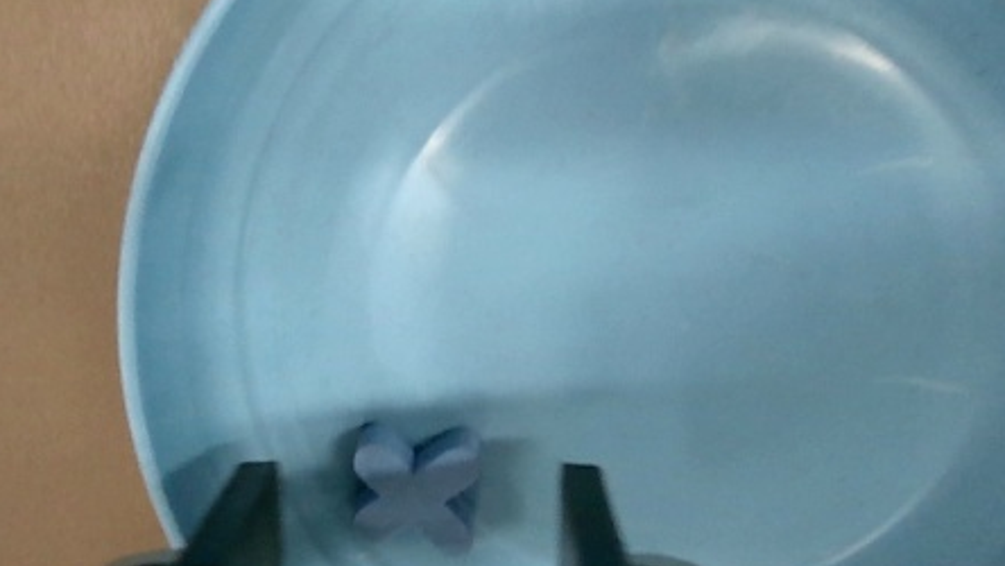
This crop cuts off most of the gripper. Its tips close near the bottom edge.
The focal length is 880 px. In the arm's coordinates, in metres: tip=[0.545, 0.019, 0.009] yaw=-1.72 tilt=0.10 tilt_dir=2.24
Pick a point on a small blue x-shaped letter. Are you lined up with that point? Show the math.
Small blue x-shaped letter: at (410, 487)
Going straight down, the gripper lands at: (419, 526)
Offset right in the picture ≈ -0.001 m
Offset up in the picture ≈ 0.009 m
Picture right, in the arm's axes = (cos(yaw), sin(yaw)) = (cos(-1.72), sin(-1.72)) = (-0.149, -0.989)
Picture up, in the arm's axes = (-sin(yaw), cos(yaw)) = (0.989, -0.149)
Move = offset right × picture right + offset up × picture up = -0.001 × (-0.149, -0.989) + 0.009 × (0.989, -0.149) = (0.009, 0.000) m
Target = tip + move = (0.545, 0.019) + (0.009, 0.000) = (0.554, 0.019) m
Distance to move = √(0.009² + 0.000²) = 0.009 m
Lined up (within 0.02 m)? 0.009 < 0.02, so yes
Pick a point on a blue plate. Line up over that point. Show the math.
Blue plate: at (693, 118)
Going straight down, the gripper lands at: (419, 526)
Offset right in the picture ≈ 0.052 m
Offset up in the picture ≈ 0.079 m
Picture right, in the arm's axes = (cos(yaw), sin(yaw)) = (cos(-1.72), sin(-1.72)) = (-0.149, -0.989)
Picture up, in the arm's axes = (-sin(yaw), cos(yaw)) = (0.989, -0.149)
Move = offset right × picture right + offset up × picture up = 0.052 × (-0.149, -0.989) + 0.079 × (0.989, -0.149) = (0.070, -0.063) m
Target = tip + move = (0.545, 0.019) + (0.070, -0.063) = (0.615, -0.044) m
Distance to move = √(0.070² + (-0.063)²) = 0.094 m
Lined up before moving (within 0.02 m)? 0.094 ≥ 0.02, so no
